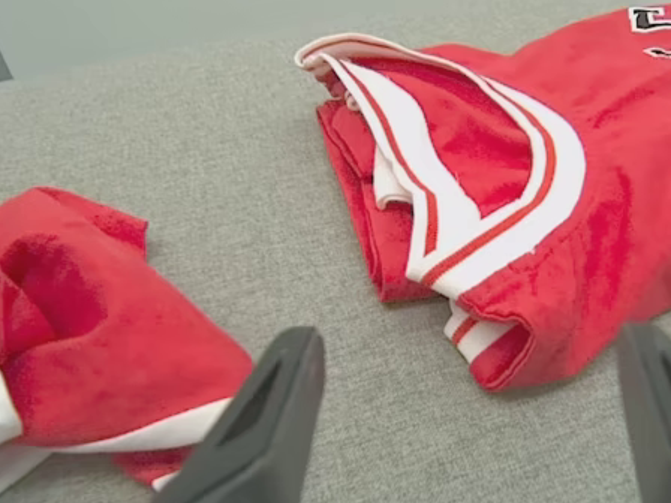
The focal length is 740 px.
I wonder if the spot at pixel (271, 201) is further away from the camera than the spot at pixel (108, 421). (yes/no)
yes
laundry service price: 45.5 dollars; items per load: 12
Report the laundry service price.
The laundry service price is 45.5 dollars.
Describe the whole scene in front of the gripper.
Two crumpled pieces of red fabric with white trim lie on a grey, textured surface, one on the left and one on the upper right. The one on the right has a white V-shaped band with a red stripe. Dark gripper fingers are visible at the bottom and right of the view.
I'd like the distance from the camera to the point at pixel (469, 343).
209 millimetres or so.
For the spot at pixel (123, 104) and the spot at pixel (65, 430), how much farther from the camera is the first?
The spot at pixel (123, 104) is farther by 190 millimetres.
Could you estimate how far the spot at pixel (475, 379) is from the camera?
Its depth is about 202 millimetres.
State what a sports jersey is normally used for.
Wearing during sports
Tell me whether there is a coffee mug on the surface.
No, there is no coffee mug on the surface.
